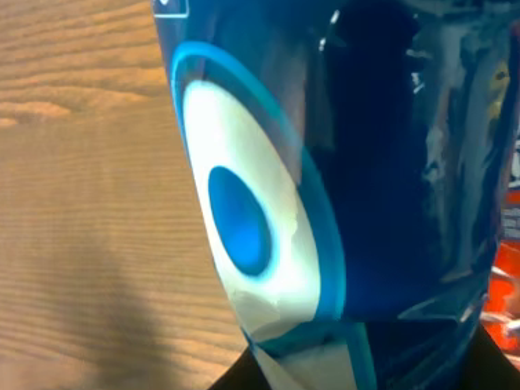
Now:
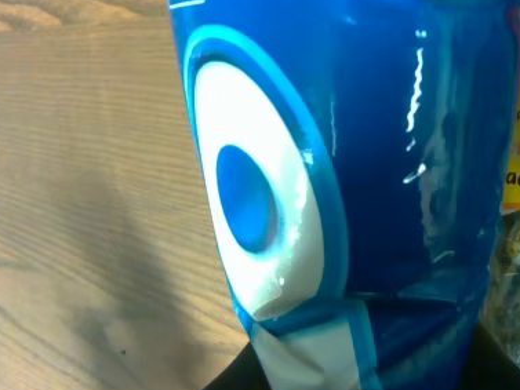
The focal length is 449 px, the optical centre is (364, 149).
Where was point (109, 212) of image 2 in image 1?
[99, 275]
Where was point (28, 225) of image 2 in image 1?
[2, 310]
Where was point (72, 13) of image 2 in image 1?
[82, 102]
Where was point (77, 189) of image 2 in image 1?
[67, 259]
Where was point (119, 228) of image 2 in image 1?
[108, 289]
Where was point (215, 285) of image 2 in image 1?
[205, 323]
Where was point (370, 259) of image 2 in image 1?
moved
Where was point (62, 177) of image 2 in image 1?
[52, 250]
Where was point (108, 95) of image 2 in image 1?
[110, 166]
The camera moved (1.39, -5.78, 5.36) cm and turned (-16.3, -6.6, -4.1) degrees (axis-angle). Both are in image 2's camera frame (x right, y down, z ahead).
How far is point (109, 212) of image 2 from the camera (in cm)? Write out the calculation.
Same point in image 1: (99, 275)
Lens distortion: small
Corrected for the turn = (99, 275) rotated by (16.3, 6.6, 4.1) degrees = (168, 125)
Parallax in y = 125 − 212 = -87 px
Pixels from centre = 125 − 149 = -24 px
Depth = (focal length × move down − pixels from centre × move ahead) / parallax = (449 × (-5.78) − (-24) × 5.36) / (-87) = (-2595.22 − (-128.64)) / (-87) = -2466.58 / (-87) = 28.4 cm
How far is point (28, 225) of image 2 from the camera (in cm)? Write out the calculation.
Same point in image 1: (2, 310)
Lens distortion: small
Corrected for the turn = (2, 310) rotated by (16.3, 6.6, 4.1) degrees = (90, 148)
Parallax in y = 148 − 225 = -77 px
Pixels from centre = 148 − 149 = -1 px
Depth = (focal length × move down − pixels from centre × move ahead) / parallax = (449 × (-5.78) − (-1) × 5.36) / (-77) = (-2595.22 − (-5.36)) / (-77) = -2589.86 / (-77) = 33.6 cm
